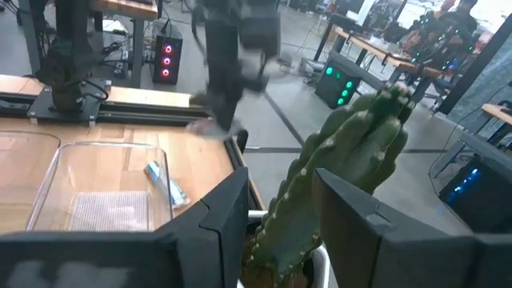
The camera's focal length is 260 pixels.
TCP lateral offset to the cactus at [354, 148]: 0.05 metres right.
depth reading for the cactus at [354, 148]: 0.17 metres.
